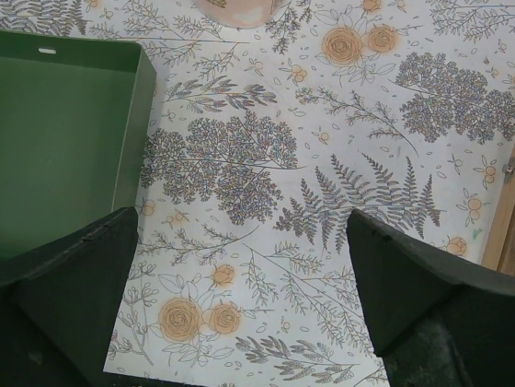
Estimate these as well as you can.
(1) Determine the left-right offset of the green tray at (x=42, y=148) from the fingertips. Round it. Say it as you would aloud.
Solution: Left nineteen centimetres.
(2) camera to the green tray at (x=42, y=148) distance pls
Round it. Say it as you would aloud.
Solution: Thirty-four centimetres.
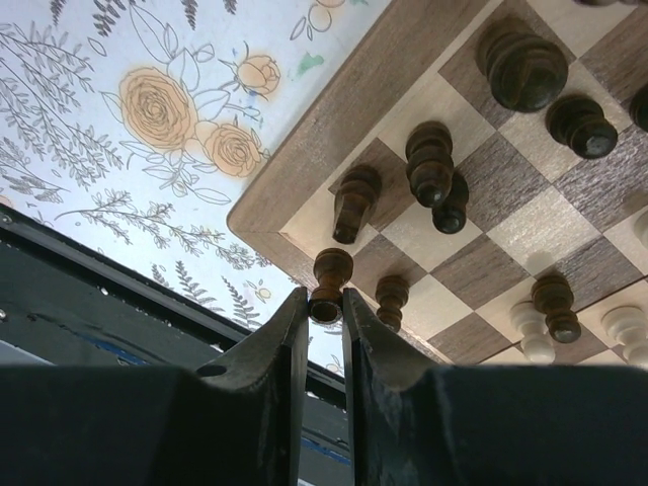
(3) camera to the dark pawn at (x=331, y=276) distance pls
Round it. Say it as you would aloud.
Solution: Sixteen centimetres.
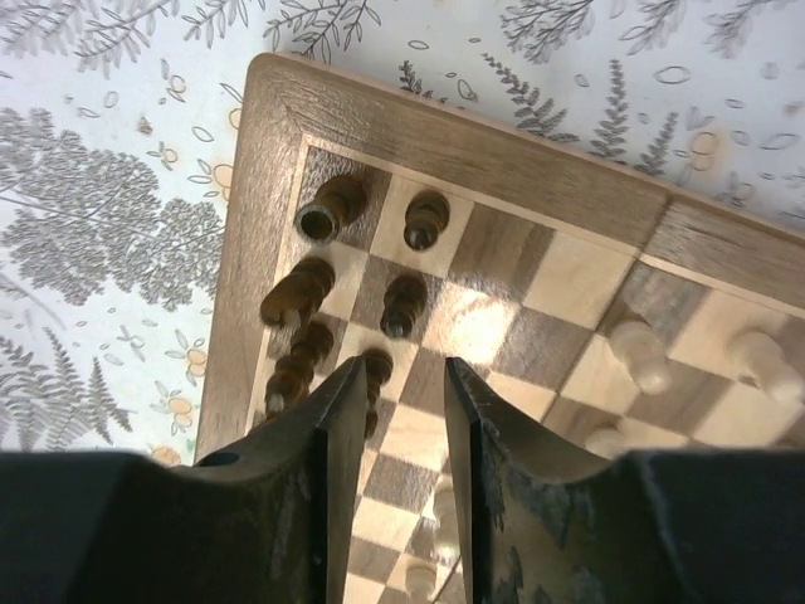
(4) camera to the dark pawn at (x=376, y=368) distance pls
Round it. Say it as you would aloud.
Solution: Twenty centimetres.
